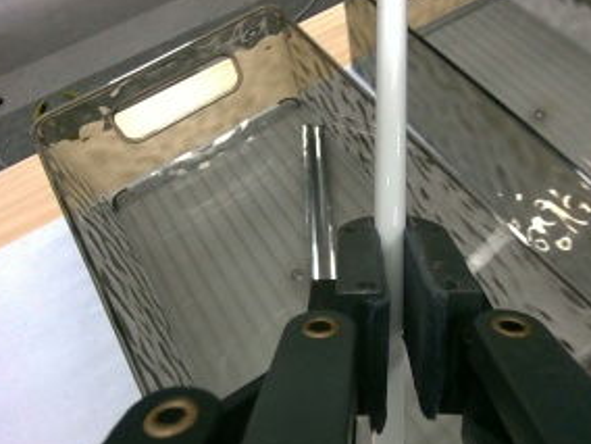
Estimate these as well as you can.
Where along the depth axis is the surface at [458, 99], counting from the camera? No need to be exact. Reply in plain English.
Around 9 in.

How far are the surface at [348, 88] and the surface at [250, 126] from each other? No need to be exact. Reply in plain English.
The distance is about 4 in.

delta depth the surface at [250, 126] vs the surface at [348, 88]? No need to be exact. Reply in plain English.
Around 3 in, I think.

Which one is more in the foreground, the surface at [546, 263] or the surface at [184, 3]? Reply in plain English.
The surface at [546, 263] is closest.

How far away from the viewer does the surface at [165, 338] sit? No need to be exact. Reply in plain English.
Depth: 9 in.

